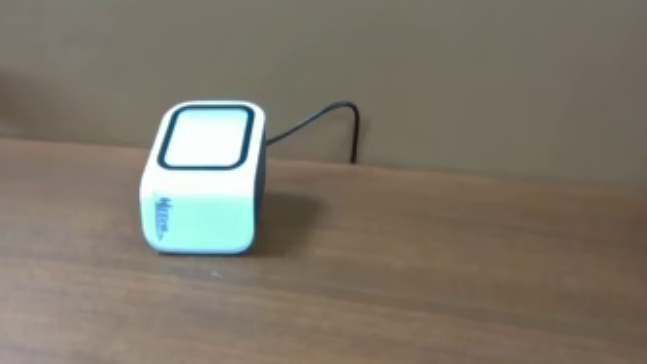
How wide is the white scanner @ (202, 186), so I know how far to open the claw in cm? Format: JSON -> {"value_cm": 9.4}
